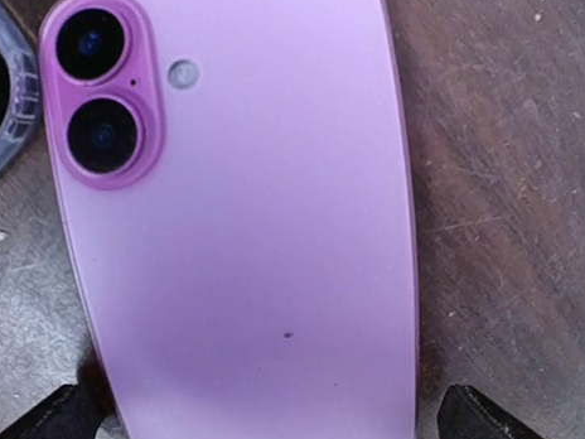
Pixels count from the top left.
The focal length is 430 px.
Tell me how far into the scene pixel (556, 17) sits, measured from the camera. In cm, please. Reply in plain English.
Looking through the camera, pixel (556, 17) is about 8.8 cm away.
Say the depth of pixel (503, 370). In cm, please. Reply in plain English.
Pixel (503, 370) has a depth from the camera of 10.6 cm.
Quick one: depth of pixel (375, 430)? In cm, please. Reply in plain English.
In camera coordinates, pixel (375, 430) has a depth of 9.5 cm.
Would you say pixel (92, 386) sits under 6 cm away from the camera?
No
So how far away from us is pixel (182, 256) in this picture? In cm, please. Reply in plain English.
The range from the camera to pixel (182, 256) is 8.2 cm.
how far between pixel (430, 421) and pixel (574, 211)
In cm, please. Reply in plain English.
Straight-line distance, pixel (430, 421) to pixel (574, 211): 6.9 cm.
